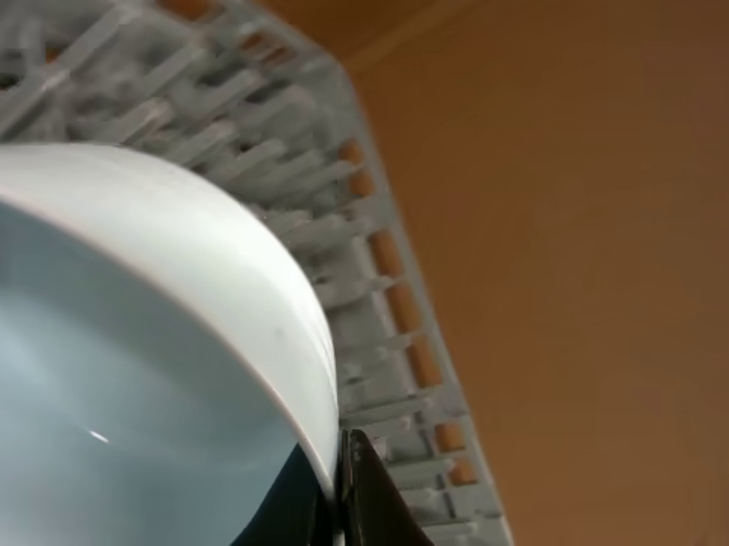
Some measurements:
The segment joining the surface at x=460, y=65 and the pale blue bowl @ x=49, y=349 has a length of 23 inches.
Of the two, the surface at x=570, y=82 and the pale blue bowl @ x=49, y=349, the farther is the surface at x=570, y=82.
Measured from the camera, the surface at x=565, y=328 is 22 inches away.
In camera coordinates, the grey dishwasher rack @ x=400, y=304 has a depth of 19 inches.
